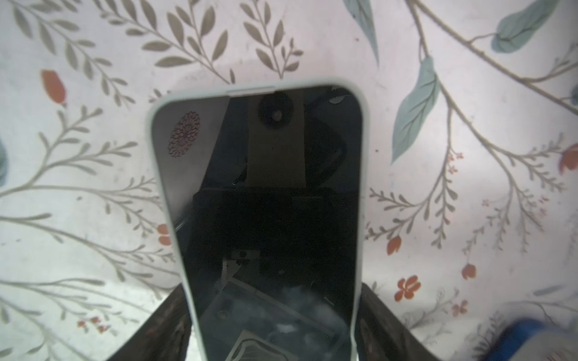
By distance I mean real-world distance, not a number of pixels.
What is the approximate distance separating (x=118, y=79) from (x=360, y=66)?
83mm

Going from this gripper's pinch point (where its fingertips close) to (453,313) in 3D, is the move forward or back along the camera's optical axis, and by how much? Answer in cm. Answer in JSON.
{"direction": "forward", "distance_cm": 2.0}

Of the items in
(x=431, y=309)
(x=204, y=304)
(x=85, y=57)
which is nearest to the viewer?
(x=85, y=57)

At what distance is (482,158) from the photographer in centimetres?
9.0

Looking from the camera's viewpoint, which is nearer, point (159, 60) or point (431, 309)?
point (159, 60)

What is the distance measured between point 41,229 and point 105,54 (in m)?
0.066

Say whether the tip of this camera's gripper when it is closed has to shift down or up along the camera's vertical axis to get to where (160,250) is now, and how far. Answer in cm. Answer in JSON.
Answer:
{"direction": "up", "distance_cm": 2.3}

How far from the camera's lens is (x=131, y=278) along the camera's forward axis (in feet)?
0.280

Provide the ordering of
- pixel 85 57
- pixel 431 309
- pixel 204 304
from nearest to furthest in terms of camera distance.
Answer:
pixel 85 57
pixel 204 304
pixel 431 309

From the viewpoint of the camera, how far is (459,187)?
0.093m

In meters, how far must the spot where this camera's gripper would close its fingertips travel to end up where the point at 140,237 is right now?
0.062

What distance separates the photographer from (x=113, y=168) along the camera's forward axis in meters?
0.073

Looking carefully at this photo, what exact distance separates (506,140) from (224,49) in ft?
0.405

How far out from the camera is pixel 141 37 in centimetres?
6.4

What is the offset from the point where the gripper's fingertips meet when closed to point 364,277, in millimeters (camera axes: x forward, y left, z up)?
(5, -44, 5)

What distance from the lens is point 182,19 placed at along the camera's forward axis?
64 millimetres

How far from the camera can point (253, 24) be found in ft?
0.219

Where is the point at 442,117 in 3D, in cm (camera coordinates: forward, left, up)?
(8.3, -6.9, 2.4)

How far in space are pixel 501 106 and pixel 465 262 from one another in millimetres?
72

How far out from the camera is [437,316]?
11.4cm

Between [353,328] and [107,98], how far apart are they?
0.125 m

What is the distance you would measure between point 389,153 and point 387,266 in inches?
2.11

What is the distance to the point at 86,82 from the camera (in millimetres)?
65

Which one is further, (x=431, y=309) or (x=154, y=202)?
(x=431, y=309)

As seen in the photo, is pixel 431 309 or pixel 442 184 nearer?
pixel 442 184

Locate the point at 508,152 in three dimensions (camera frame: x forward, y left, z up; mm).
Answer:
(91, -105, 11)

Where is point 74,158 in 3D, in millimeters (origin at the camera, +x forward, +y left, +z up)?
(71, 70, 7)
